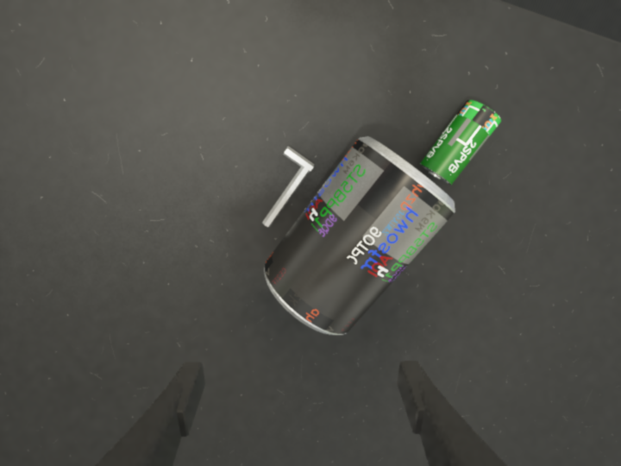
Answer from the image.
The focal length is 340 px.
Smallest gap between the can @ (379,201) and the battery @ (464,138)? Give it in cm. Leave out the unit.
0.8
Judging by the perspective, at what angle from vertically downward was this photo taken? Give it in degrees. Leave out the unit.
23
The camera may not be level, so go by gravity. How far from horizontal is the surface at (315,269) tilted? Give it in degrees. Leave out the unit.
34
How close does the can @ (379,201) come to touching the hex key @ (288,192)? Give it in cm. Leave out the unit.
1.6
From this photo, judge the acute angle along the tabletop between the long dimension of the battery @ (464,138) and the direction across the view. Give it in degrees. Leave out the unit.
57
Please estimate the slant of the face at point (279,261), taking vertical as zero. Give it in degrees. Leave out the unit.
19
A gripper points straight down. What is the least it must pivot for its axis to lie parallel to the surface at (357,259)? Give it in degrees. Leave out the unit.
79
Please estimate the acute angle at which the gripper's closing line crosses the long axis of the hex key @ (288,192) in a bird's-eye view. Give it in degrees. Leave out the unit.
55
